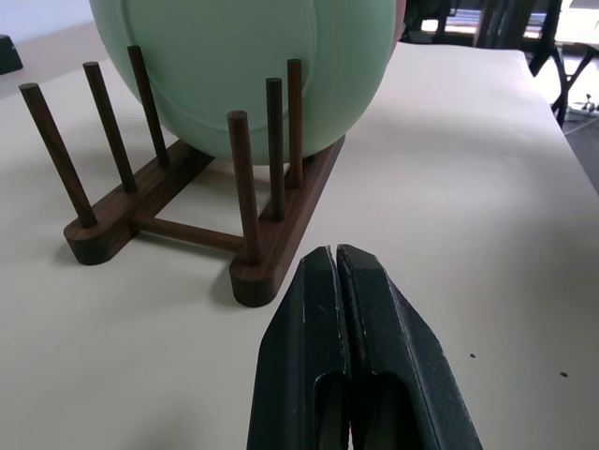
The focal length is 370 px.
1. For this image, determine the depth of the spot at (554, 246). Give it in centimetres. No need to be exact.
22
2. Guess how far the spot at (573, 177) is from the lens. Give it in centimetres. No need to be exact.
29
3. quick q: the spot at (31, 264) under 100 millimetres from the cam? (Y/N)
N
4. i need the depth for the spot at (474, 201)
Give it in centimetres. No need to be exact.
26
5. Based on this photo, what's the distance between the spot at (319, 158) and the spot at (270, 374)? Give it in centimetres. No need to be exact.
23
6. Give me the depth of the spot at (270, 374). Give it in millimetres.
61
